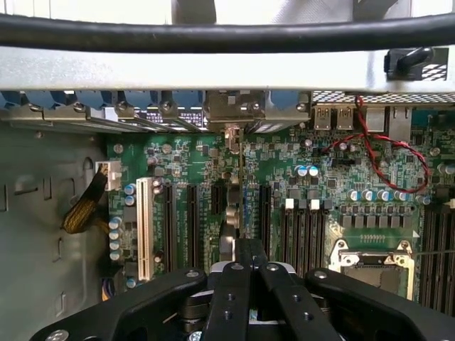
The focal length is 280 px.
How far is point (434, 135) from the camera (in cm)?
23.6
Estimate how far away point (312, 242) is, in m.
0.241
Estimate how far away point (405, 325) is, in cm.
7.6
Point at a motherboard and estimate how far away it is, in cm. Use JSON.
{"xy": [320, 209], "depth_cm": 23.3}
